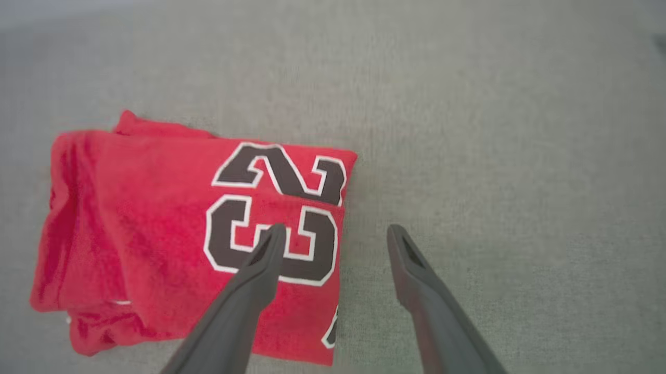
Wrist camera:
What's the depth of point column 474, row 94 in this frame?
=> 21.1 centimeters.
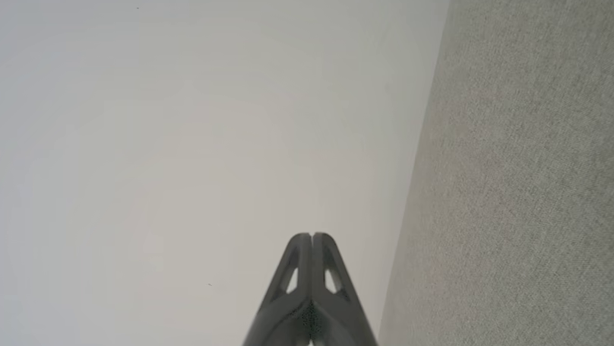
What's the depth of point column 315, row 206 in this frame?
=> 68.0 centimeters.
